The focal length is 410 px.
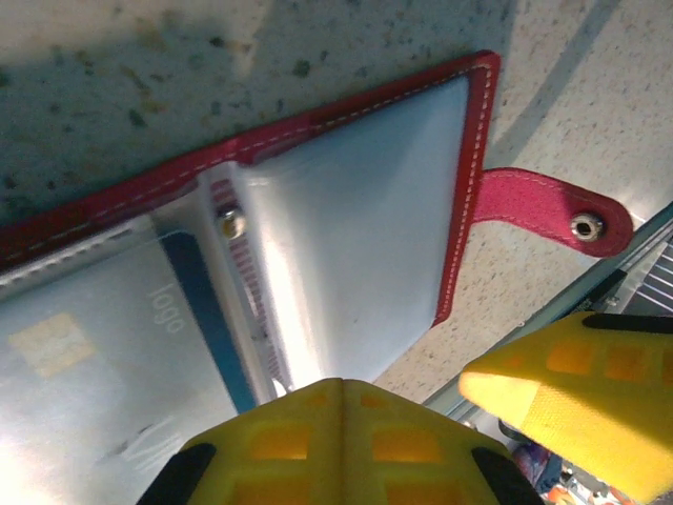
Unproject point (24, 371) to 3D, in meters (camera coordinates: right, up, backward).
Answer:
(-0.048, -0.019, -0.063)

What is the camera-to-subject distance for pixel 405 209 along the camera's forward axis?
10.4cm

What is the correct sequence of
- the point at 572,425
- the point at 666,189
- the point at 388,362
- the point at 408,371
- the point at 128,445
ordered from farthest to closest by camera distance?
the point at 666,189 → the point at 408,371 → the point at 388,362 → the point at 572,425 → the point at 128,445

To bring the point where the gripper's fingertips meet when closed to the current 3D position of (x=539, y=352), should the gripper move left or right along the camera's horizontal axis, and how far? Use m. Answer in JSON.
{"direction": "right", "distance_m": 0.054}

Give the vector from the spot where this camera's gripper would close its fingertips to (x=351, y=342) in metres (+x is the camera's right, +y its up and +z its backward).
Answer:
(0.003, 0.009, -0.023)

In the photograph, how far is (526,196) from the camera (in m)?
0.133

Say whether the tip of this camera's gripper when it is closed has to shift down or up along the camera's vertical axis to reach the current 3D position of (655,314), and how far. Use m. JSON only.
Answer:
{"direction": "down", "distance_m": 0.059}

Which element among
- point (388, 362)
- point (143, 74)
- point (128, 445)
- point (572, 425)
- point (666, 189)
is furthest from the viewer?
point (666, 189)

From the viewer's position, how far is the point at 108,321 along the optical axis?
0.068 m

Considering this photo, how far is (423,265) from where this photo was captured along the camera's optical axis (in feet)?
0.414

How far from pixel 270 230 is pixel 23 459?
59 millimetres

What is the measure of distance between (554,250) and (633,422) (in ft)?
0.536

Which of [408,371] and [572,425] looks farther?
[408,371]

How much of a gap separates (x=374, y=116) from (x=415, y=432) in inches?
2.40

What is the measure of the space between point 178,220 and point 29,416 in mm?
41

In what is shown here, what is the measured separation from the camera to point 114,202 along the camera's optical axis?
0.205 ft

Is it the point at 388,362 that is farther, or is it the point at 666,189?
the point at 666,189

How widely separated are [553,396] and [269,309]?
7.6 centimetres

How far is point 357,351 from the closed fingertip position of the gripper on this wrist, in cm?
2.9

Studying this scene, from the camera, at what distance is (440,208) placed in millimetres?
116

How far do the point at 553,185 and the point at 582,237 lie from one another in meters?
0.018

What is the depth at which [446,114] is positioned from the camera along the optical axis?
0.315 feet

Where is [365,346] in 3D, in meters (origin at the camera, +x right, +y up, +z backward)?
(0.009, -0.029, -0.123)

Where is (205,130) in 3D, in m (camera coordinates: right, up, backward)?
(-0.023, 0.021, -0.071)

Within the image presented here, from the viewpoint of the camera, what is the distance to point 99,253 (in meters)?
0.061

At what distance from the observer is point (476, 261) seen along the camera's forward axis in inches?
6.91

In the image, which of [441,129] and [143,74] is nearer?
[143,74]
